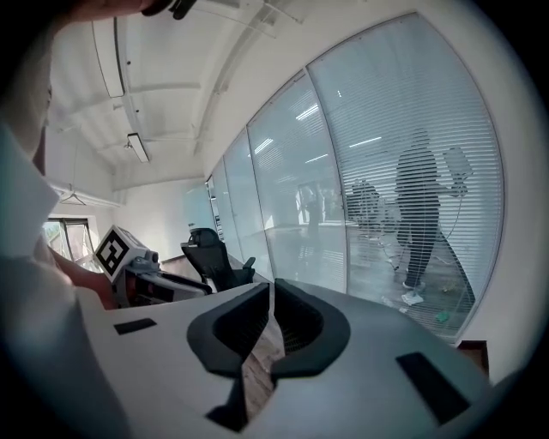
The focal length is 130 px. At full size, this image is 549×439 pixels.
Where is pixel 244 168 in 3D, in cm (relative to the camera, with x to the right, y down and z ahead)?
(-46.7, -83.4, 202.5)

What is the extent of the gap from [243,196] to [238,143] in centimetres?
93.2

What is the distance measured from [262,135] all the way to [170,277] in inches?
69.51

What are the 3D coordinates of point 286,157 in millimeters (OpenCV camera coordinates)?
(153, -651, 1282)

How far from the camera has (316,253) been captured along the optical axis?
123.7cm

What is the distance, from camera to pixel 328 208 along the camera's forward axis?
41.12 inches

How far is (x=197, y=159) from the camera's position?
13.653 ft

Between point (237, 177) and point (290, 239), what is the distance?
1.534m

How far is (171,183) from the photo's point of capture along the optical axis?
362.3 centimetres

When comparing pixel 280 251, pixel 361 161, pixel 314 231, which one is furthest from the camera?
pixel 280 251

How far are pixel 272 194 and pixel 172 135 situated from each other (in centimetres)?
352.4

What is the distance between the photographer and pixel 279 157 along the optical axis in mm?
1362

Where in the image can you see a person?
[420, 223]

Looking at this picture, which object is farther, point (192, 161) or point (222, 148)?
point (192, 161)

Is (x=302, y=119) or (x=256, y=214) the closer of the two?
(x=302, y=119)

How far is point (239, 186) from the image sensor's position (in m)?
2.268

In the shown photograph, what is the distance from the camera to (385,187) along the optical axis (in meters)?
0.678

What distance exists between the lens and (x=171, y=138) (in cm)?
265.2
